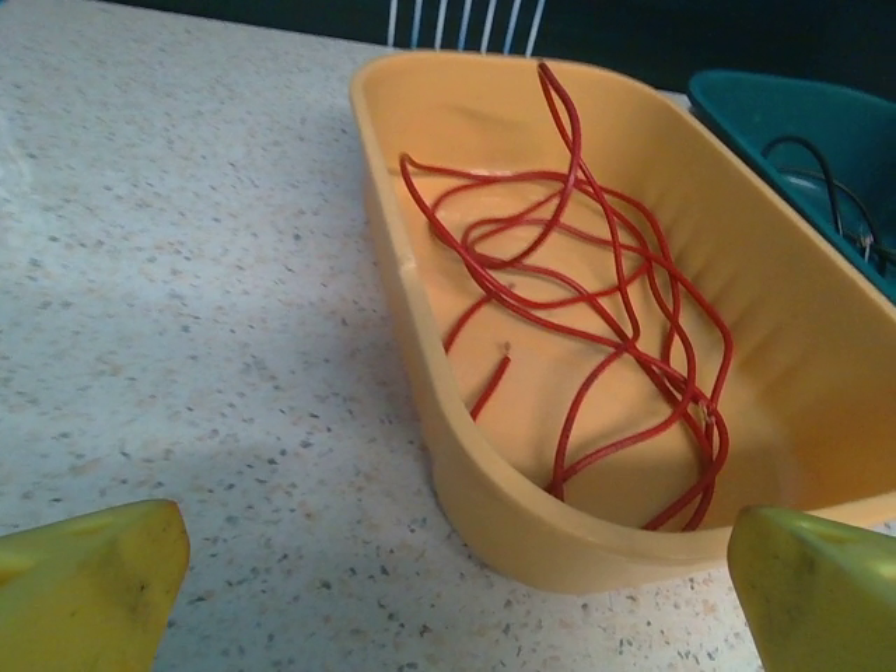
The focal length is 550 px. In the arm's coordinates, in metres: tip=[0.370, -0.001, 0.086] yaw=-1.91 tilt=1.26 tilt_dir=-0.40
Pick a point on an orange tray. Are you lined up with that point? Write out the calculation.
Orange tray: pixel (422, 352)
Spot straight below the gripper: (404, 655)
Gap right in the image ≈ -0.007 m, after correcting for the viewing angle (in raw pixels, the point is right of the landing spot)
Gap up in the image ≈ 0.050 m
Image right, in the arm's axes = (cos(yaw), sin(yaw)) = (cos(-1.91), sin(-1.91)) = (-0.333, -0.943)
Image up, in the arm's axes = (-sin(yaw), cos(yaw)) = (0.943, -0.333)
Move = gap right × image right + gap up × image up = -0.007 × (-0.333, -0.943) + 0.050 × (0.943, -0.333) = (0.049, -0.010) m
New position = tip + move = (0.370, -0.001) + (0.049, -0.010) = (0.419, -0.011) m
Length of the move = √(0.049² + (-0.010)²) = 0.050 m
Lined up (within 0.02 m)? 0.050 ≥ 0.02, so no
